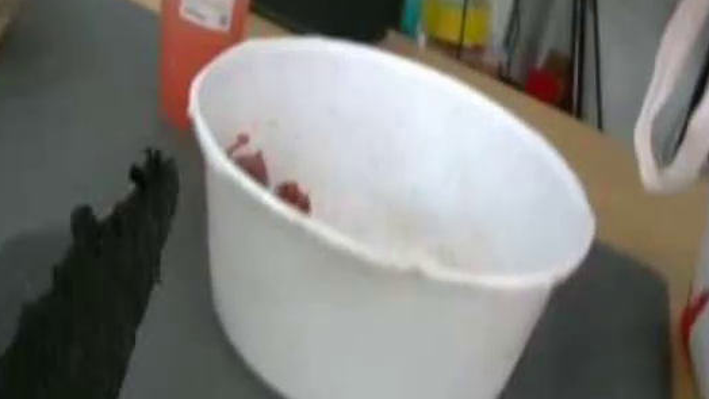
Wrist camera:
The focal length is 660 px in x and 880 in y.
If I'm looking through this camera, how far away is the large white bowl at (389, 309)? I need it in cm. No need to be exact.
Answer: 30
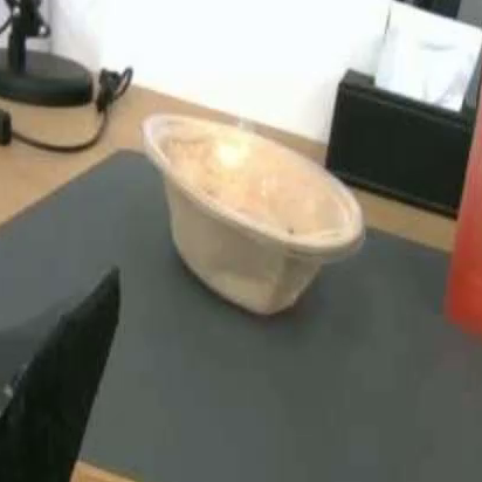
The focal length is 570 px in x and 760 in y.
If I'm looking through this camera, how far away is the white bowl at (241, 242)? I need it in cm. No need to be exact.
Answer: 38
